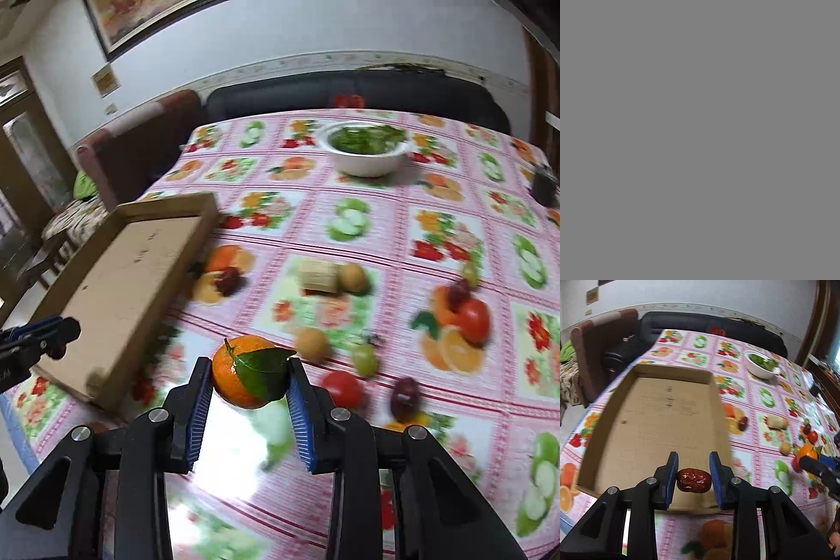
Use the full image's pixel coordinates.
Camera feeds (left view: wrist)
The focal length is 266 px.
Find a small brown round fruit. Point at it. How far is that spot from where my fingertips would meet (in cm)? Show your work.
Where the fingertips would meet: pixel (249, 369), depth ≈ 12.9 cm
Small brown round fruit: pixel (352, 277), depth ≈ 21.4 cm
Forward = object depth − fingertip depth = 21.4 − 12.9 = 8.5 cm
Right of the fingertips ≈ 8.9 cm
Down from the fingertips ≈ -5.3 cm
Distance = √(forward² + right² + down²) = √(8.5² + 8.9² + (-5.3)²) = 13.4 cm
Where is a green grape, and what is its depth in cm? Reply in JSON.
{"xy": [364, 360], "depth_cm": 16.8}
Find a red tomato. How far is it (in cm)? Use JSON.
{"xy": [473, 320], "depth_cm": 14.9}
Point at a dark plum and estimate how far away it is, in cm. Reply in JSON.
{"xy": [404, 392], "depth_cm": 13.9}
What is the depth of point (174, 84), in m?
1.499
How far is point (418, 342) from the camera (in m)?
0.177
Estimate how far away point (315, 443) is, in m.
0.066
